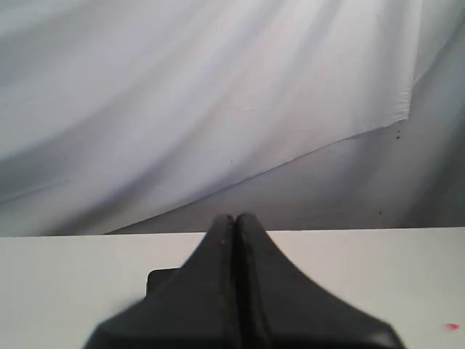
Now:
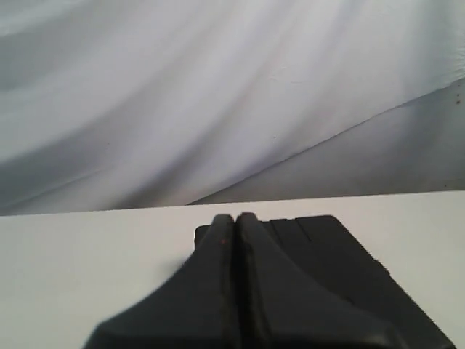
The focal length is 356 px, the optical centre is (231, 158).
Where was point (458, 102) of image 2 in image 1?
[398, 137]
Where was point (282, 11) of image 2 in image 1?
[245, 45]
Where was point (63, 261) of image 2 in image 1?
[15, 299]
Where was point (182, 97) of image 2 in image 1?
[143, 118]
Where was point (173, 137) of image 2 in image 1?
[131, 156]
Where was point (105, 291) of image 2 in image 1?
[57, 336]
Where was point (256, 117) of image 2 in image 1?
[214, 141]
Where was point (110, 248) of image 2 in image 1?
[63, 285]
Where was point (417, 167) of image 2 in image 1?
[358, 194]
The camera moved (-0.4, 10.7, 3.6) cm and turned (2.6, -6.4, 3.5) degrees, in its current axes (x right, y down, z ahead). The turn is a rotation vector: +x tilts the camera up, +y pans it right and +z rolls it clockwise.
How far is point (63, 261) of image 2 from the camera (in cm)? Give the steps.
Same point in image 1: (15, 299)
Lens distortion: small
Corrected for the turn = (15, 299) rotated by (-2.6, 6.4, -3.5) degrees = (72, 321)
Disparity in y = 321 - 261 = 60 px
Pixels from centre = 321 - 158 = 163 px
Depth = (focal length * move down - pixels from centre * move ahead) / disparity = (356 * 10.7 - 163 * 3.6) / 60 = (3809.2 - 586.8) / 60 = 3222.4 / 60 = 53.7 cm
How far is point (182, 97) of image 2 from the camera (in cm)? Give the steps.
Same point in image 1: (143, 118)
Lens distortion: small
Corrected for the turn = (143, 118) rotated by (-2.6, 6.4, -3.5) degrees = (183, 139)
Disparity in y = 139 - 97 = 42 px
Pixels from centre = 139 - 158 = -19 px
Depth = (focal length * move down - pixels from centre * move ahead) / disparity = (356 * 10.7 - (-19) * 3.6) / 42 = (3809.2 - (-68.4)) / 42 = 3877.6 / 42 = 92.3 cm
